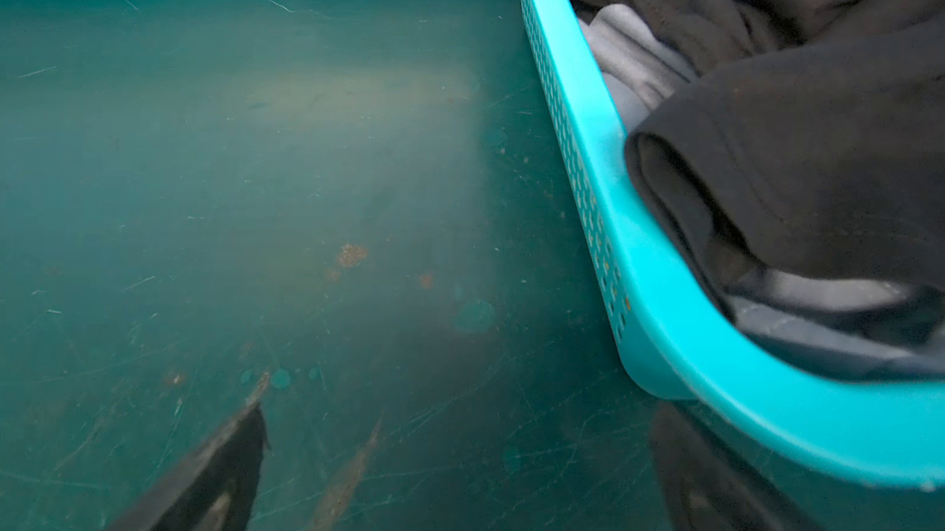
> What translation, sideways and vertical only, points the jaws at the teal basket located at (683, 350)?
Right: 4.8 centimeters; up: 2.7 centimeters.
> What distance is the black t-shirts located at (839, 80) from the robot's fingertips?
13.3 centimeters.
